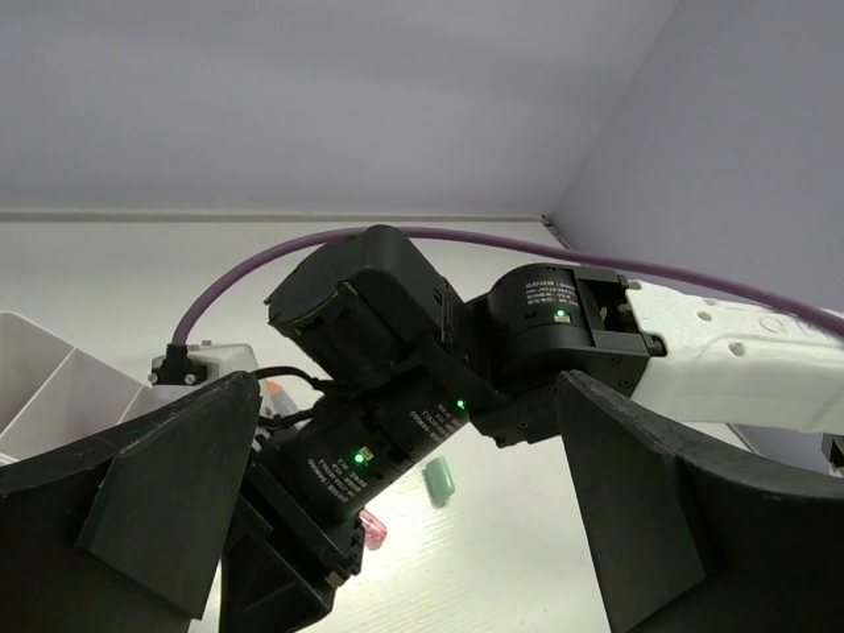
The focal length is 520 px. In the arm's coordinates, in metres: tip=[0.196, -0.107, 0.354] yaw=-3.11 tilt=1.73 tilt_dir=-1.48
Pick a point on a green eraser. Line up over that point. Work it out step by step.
Green eraser: pixel (438, 475)
Where the gripper would land: below the picture
Error right in the picture ≈ 0.138 m
Error up in the picture ≈ 0.196 m
Picture right, in the arm's axes = (cos(yaw), sin(yaw)) = (cos(-3.11), sin(-3.11)) = (-1.000, -0.032)
Picture up, in the arm's axes = (-sin(yaw), cos(yaw)) = (0.032, -1.000)
Move = error right × picture right + error up × picture up = 0.138 × (-1.000, -0.032) + 0.196 × (0.032, -1.000) = (-0.132, -0.200) m
Goal = tip + move = (0.196, -0.107) + (-0.132, -0.200) = (0.064, -0.307) m
Length of the move = √((-0.132)² + (-0.200)²) = 0.240 m
Lined up to begin with (within 0.02 m)? 0.240 ≥ 0.02, so no
